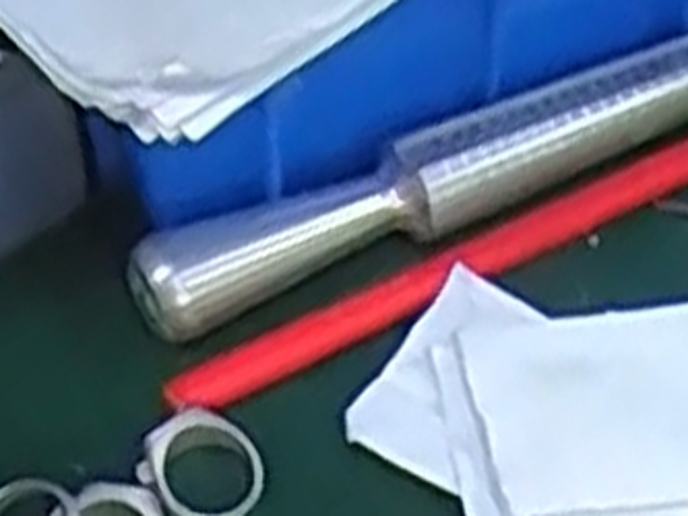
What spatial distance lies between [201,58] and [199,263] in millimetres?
78

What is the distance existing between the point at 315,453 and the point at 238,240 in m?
0.048

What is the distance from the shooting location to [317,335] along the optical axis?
12.93 inches

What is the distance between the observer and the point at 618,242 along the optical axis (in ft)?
1.159

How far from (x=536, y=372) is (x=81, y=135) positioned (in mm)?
107

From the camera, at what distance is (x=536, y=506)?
29.4cm

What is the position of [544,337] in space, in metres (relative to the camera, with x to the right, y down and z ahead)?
(0.041, 0.016, 0.325)

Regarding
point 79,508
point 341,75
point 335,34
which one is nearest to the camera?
point 335,34

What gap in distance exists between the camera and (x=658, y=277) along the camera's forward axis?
0.346 m

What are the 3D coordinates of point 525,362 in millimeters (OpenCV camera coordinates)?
(36, 21, 319)

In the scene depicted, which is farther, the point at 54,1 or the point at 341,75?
the point at 341,75

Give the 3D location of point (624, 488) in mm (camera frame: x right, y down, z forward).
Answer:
(52, 43, 298)

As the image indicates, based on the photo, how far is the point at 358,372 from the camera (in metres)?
0.323

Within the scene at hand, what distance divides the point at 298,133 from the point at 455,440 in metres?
0.078

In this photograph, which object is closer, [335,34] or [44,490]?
[335,34]

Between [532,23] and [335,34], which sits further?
[532,23]

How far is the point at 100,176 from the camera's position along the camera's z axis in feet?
1.151

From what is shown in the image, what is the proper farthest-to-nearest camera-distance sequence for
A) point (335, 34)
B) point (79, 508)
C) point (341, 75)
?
point (341, 75)
point (79, 508)
point (335, 34)

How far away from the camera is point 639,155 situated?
0.360 meters

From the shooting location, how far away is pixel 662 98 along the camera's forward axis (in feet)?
1.188

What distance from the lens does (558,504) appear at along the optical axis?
0.967 feet

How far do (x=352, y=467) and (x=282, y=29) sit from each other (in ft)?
0.300

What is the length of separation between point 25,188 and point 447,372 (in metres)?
0.097
